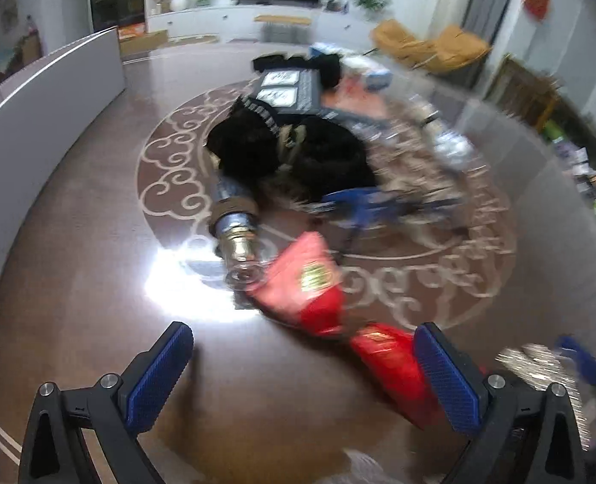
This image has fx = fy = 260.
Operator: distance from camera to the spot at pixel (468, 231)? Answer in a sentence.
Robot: The spot at pixel (468, 231) sits 7.7 inches from the camera.
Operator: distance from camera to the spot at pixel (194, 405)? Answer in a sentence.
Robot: The spot at pixel (194, 405) sits 4.2 inches from the camera.
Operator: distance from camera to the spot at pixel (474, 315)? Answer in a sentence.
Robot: The spot at pixel (474, 315) sits 6.0 inches from the camera.
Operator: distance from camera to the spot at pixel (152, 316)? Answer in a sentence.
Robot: The spot at pixel (152, 316) sits 5.0 inches from the camera.
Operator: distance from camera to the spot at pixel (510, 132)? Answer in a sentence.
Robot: The spot at pixel (510, 132) sits 15.3 inches from the camera.
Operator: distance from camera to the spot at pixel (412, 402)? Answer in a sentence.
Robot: The spot at pixel (412, 402) sits 3.9 inches from the camera.
